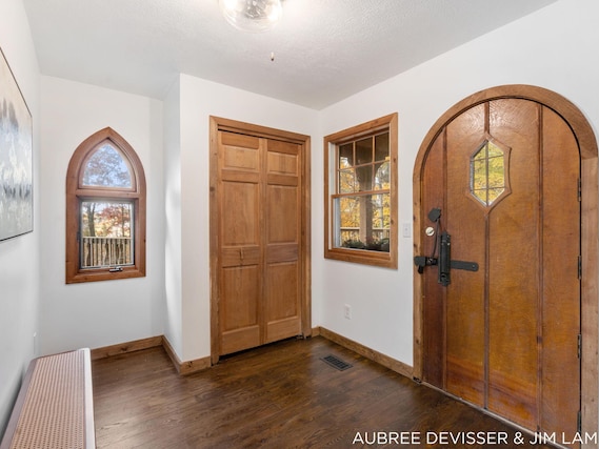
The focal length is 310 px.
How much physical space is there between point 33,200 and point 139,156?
3.95ft

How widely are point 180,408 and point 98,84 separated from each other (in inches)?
118

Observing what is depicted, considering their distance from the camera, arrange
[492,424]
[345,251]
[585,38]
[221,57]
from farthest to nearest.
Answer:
[345,251] → [221,57] → [492,424] → [585,38]

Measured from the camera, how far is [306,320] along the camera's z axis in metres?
3.52

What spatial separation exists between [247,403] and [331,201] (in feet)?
7.04

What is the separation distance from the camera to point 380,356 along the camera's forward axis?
9.32 feet

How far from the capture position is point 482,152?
212 centimetres

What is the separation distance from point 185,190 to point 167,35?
1.20 meters

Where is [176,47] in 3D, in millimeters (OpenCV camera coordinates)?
(-926, -1336, 2356)

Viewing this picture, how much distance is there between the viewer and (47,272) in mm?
2897

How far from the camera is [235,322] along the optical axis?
310 centimetres

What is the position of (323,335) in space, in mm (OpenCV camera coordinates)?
(288, 1304, 3573)

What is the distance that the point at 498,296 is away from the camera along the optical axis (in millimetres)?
2038

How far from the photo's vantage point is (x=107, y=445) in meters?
1.87

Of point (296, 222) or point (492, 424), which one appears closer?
point (492, 424)

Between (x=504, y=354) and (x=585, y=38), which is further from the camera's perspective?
(x=504, y=354)

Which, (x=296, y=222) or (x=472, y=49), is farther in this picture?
(x=296, y=222)

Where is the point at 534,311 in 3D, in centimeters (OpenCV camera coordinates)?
(148, 55, 187)

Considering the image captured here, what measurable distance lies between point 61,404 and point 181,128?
2126mm

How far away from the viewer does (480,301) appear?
212 centimetres

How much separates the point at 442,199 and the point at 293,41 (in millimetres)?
1626

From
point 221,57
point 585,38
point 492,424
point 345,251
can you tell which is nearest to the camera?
point 585,38

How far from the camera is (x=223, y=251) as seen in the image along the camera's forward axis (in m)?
3.03
